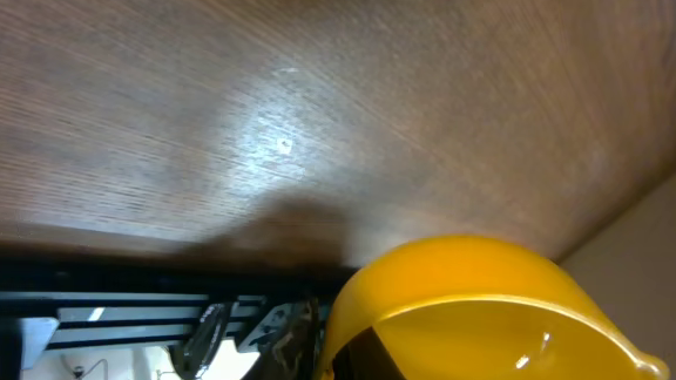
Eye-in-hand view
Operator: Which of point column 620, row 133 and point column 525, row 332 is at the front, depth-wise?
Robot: Point column 525, row 332
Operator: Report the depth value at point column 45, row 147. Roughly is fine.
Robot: Around 6 in
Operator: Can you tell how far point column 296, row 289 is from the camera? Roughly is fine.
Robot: Around 12 in
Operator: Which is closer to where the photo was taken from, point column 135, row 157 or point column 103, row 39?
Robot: Point column 103, row 39
